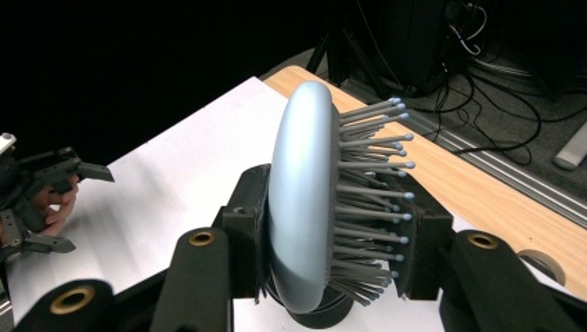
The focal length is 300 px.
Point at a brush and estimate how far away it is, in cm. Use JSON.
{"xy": [319, 240], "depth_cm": 7.5}
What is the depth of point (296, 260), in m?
0.08
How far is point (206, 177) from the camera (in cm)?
47.4
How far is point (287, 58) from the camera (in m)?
1.36
